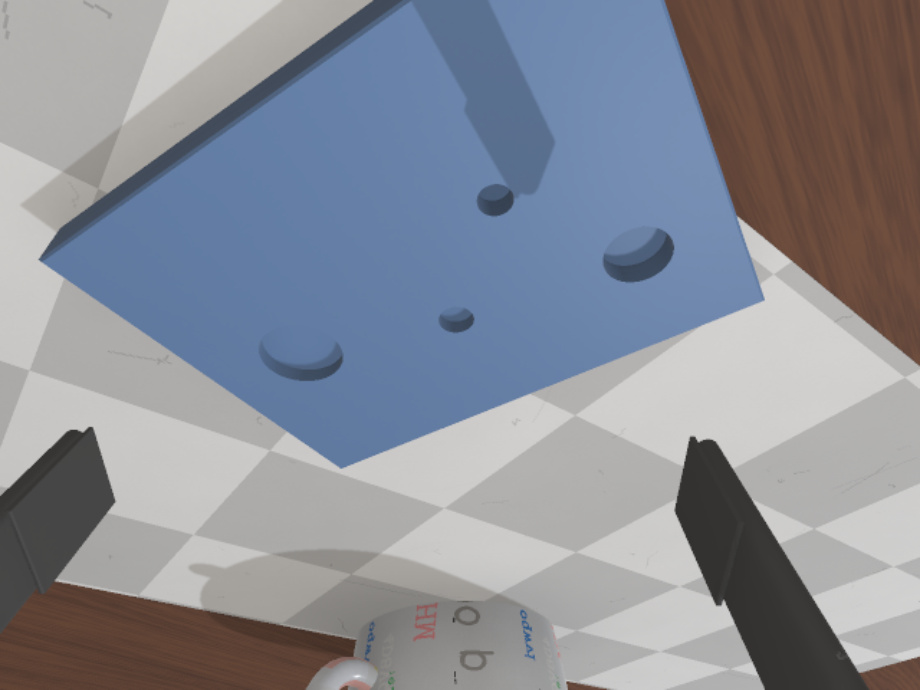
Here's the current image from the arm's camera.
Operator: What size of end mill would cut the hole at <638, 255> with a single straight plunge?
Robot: 1.3 centimeters
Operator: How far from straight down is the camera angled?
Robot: 47°
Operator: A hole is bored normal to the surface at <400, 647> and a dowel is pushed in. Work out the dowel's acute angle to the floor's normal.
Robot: 85°
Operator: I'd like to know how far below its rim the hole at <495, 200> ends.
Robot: 0.5 centimeters
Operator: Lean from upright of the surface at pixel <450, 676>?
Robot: 4°
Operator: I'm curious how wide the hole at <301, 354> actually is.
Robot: 1.7 centimeters
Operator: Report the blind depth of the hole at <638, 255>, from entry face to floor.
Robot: 0.5 centimeters
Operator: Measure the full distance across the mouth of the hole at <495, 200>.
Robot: 0.6 centimeters
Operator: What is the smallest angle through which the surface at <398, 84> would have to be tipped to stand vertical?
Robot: 90°
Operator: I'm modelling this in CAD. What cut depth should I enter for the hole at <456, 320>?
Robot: 0.3 centimeters
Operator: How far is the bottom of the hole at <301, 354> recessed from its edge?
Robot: 0.3 centimeters
